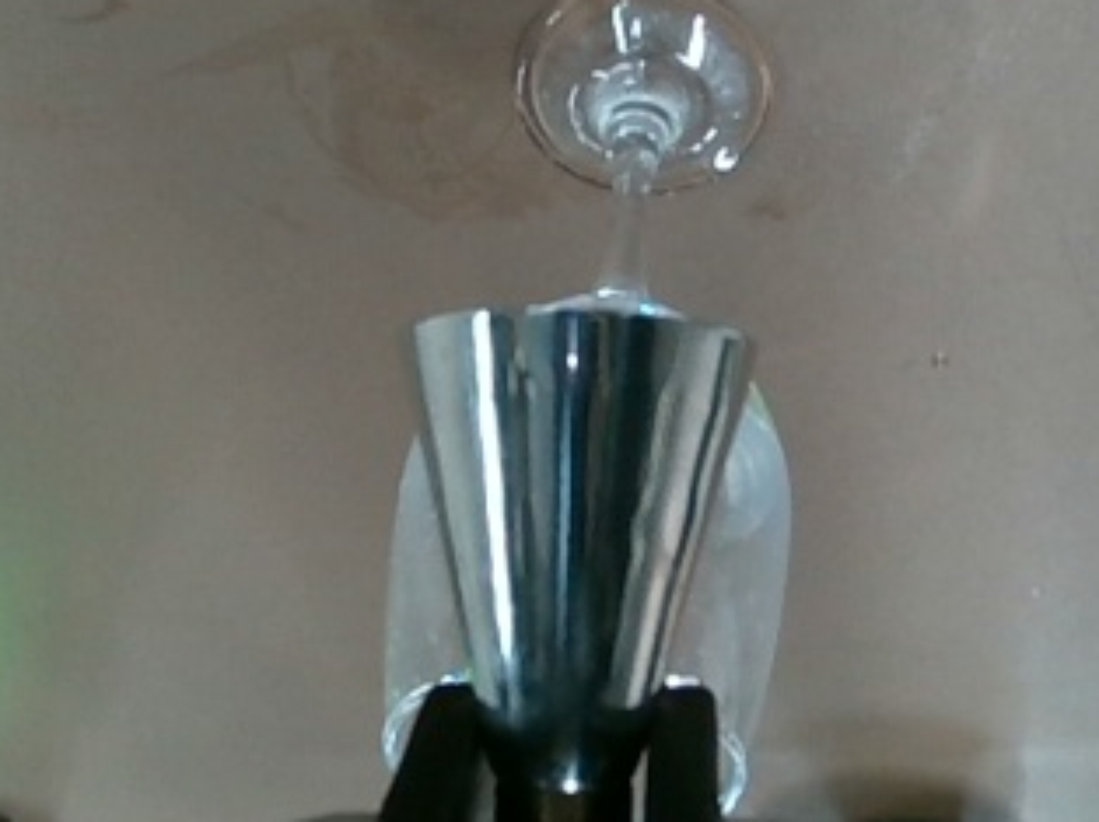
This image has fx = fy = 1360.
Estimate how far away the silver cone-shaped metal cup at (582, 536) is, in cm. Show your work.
Actual span: about 5.0 cm
Edges: (582, 306), (582, 788)
Span in the image = 788 - 306 = 482 px
Distance from the camera = focal length * actual span / span in the image = 1360 * 5.0 / 482 = 14.1 cm
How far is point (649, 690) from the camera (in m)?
0.146
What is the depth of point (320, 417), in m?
0.477
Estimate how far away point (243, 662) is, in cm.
60.4
